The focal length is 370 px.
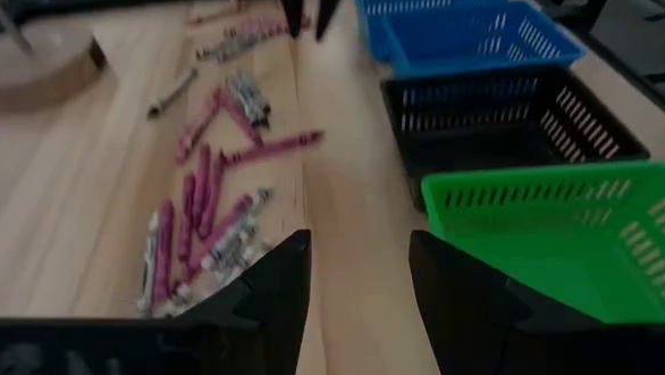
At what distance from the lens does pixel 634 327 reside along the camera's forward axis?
39 millimetres

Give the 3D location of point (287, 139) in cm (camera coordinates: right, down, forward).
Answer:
(-4.0, -4.4, 33.3)

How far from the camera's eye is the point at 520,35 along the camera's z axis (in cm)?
37.5

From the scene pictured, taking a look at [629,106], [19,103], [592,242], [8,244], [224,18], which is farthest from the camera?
[224,18]

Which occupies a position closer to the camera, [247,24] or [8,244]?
[8,244]

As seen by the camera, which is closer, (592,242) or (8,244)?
(592,242)

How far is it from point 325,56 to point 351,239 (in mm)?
254

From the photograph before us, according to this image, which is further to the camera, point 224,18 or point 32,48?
point 224,18

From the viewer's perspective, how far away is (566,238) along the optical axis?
0.834 ft

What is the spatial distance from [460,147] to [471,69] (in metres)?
0.064

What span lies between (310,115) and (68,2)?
46.3cm

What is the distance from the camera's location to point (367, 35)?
0.418m

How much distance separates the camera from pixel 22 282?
25.6 cm

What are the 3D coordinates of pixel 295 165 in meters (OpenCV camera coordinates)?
(-0.032, -0.019, 0.317)

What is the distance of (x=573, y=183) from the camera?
0.759ft

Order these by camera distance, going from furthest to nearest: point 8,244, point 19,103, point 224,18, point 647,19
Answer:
point 647,19 > point 224,18 > point 19,103 > point 8,244

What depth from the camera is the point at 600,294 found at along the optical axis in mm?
227

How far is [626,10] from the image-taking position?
2147 mm

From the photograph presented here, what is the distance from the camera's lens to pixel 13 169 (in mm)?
332

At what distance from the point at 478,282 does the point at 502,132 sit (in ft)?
0.953

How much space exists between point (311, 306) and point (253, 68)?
29.3 cm

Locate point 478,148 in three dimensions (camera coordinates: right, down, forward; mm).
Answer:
(126, -34, 316)

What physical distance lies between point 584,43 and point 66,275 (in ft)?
1.816
